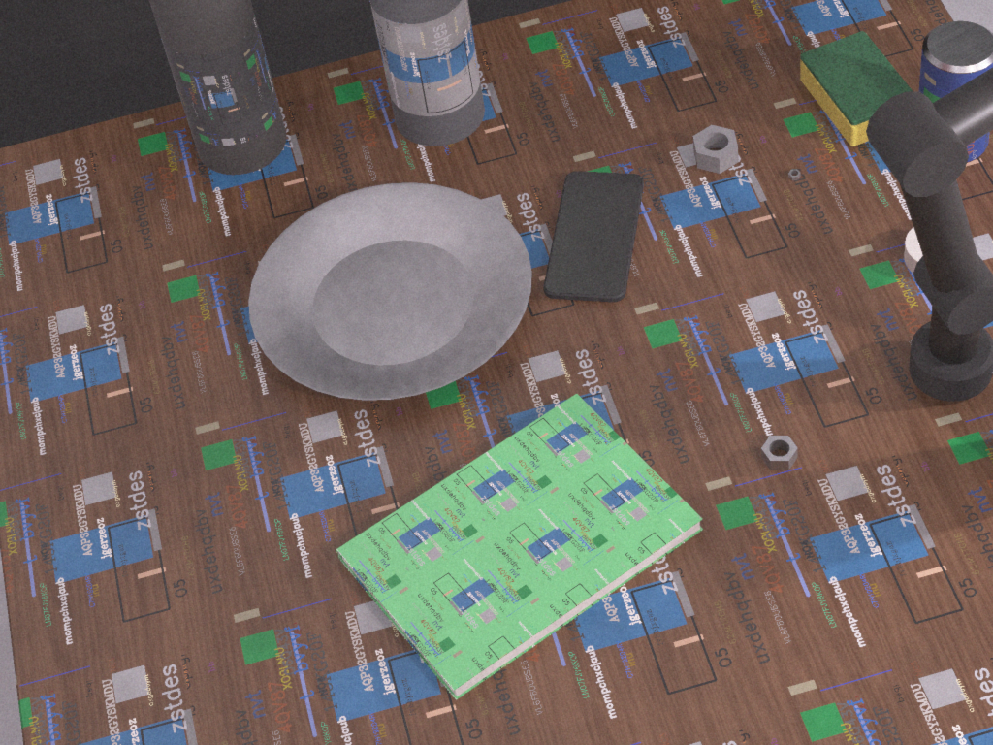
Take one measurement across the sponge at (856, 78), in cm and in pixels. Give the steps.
Real span: about 7.6 cm
Opposite edges: (822, 107), (884, 56)
Span in pixels = sqrt((884 - 822)^2 + (107 - 56)^2) = 80 px
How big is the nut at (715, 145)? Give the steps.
Real span: about 4.5 cm
Opposite edges: (715, 126), (715, 172)
Span in pixels = 172 - 126 = 46 px
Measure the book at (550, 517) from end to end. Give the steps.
Real span: about 24.6 cm
Opposite edges: (395, 625), (639, 457)
Span in pixels = sqrt((639 - 395)^2 + (625 - 457)^2) = 296 px
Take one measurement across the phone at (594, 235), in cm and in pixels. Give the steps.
Real span: about 7.3 cm
Opposite edges: (554, 229), (633, 242)
Span in pixels = sqrt((633 - 554)^2 + (242 - 229)^2) = 80 px
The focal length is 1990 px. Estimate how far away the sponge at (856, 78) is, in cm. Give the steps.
Distance from the camera = focal length * real span / span in pixels = 1990 * 7.6 / 80 = 189.1 cm
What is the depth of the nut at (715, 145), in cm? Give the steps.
Distance from the camera = focal length * real span / span in pixels = 1990 * 4.5 / 46 = 194.7 cm
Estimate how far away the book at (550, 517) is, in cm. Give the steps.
Distance from the camera = focal length * real span / span in pixels = 1990 * 24.6 / 296 = 165.4 cm
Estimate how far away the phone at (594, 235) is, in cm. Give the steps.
Distance from the camera = focal length * real span / span in pixels = 1990 * 7.3 / 80 = 181.6 cm
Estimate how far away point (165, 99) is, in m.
2.364
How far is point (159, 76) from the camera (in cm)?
233.6
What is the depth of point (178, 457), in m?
1.710
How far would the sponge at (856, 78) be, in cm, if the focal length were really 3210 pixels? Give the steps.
Distance from the camera = focal length * real span / span in pixels = 3210 * 7.6 / 80 = 304.9 cm
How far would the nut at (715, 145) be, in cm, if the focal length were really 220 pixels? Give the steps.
Distance from the camera = focal length * real span / span in pixels = 220 * 4.5 / 46 = 21.5 cm
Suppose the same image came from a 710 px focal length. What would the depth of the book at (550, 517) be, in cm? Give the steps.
Distance from the camera = focal length * real span / span in pixels = 710 * 24.6 / 296 = 59.0 cm
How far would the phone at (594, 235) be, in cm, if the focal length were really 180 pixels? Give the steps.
Distance from the camera = focal length * real span / span in pixels = 180 * 7.3 / 80 = 16.4 cm
